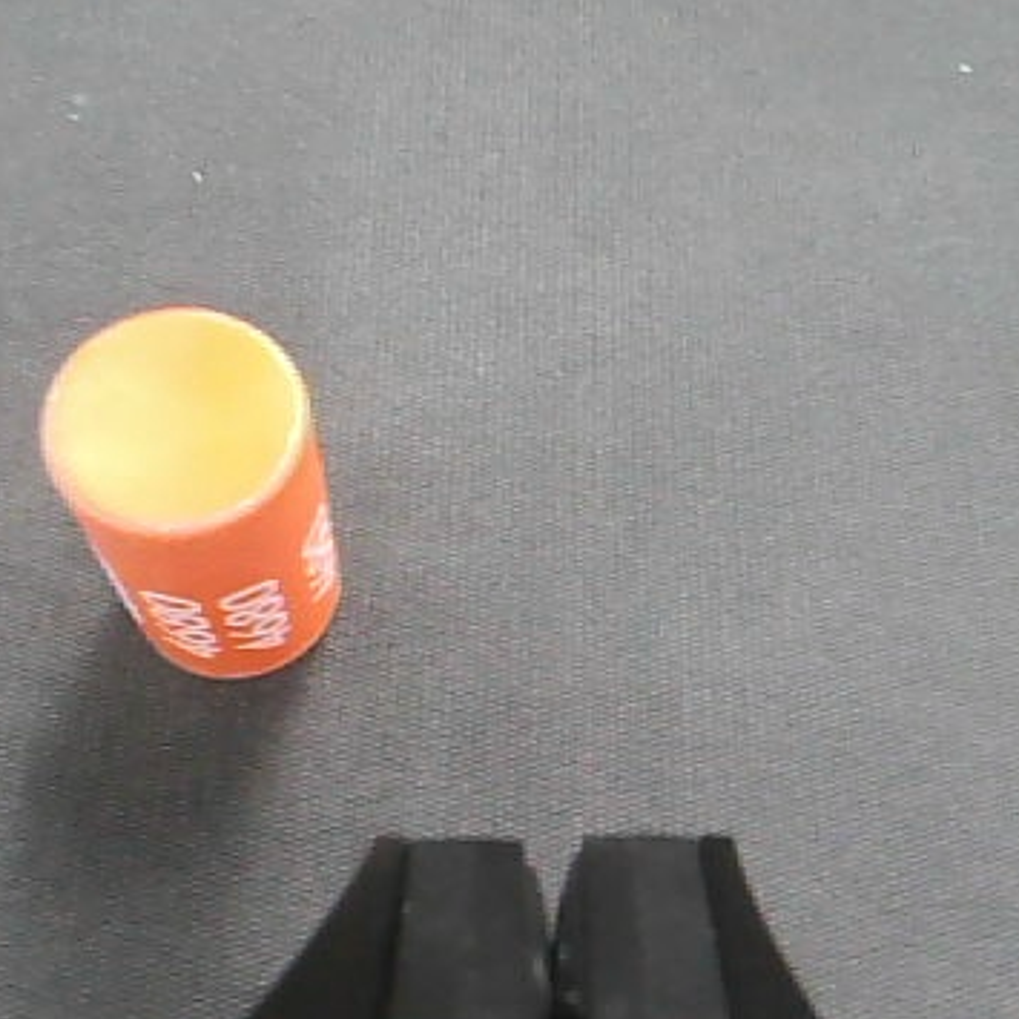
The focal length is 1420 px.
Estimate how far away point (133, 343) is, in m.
0.256
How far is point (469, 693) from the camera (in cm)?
30.4
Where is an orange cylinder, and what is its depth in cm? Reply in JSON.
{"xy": [179, 440], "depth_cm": 24.8}
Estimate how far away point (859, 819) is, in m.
0.299
